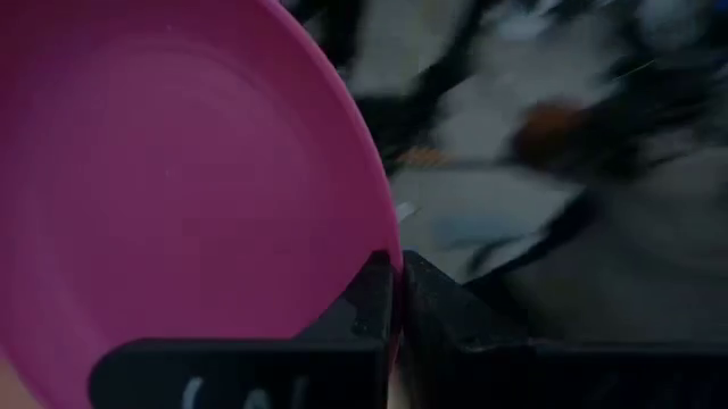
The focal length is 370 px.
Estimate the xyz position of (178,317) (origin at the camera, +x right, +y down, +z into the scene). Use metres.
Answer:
(-0.072, 0.042, 0.140)

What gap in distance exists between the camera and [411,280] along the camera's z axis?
3.43 inches

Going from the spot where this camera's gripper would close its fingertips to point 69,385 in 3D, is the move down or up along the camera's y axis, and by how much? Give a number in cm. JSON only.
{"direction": "down", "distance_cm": 5.0}

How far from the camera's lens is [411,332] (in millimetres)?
90

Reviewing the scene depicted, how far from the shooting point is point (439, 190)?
2029 millimetres

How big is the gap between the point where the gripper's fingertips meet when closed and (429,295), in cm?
3.4

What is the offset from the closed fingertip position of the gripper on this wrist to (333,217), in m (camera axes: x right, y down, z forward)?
(-0.021, -0.016, 0.010)

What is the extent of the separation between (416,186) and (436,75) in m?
1.286

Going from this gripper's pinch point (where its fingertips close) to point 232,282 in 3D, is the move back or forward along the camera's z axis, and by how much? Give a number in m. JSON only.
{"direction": "forward", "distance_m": 0.024}

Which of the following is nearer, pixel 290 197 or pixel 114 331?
pixel 290 197

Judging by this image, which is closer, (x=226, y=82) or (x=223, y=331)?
(x=226, y=82)

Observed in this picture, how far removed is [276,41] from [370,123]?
0.673 meters

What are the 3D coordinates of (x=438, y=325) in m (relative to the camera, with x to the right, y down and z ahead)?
(0.013, 0.022, 0.067)

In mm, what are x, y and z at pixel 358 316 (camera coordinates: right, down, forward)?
(-1, 20, 67)

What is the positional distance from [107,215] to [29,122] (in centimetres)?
4.0

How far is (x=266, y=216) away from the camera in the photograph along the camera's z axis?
12.6cm

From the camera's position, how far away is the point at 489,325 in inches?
2.50

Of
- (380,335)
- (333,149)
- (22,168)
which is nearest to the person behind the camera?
(380,335)

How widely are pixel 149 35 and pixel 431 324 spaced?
0.121 meters

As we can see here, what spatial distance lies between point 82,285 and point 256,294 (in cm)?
7.2

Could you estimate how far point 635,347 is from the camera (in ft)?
0.117

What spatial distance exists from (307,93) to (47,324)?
13.6 cm

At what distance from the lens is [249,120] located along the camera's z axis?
11.9 cm

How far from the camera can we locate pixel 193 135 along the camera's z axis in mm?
123

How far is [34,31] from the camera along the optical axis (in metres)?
0.117

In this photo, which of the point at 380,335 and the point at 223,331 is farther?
the point at 223,331

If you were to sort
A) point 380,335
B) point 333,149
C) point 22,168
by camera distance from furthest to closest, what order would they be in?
point 22,168, point 333,149, point 380,335
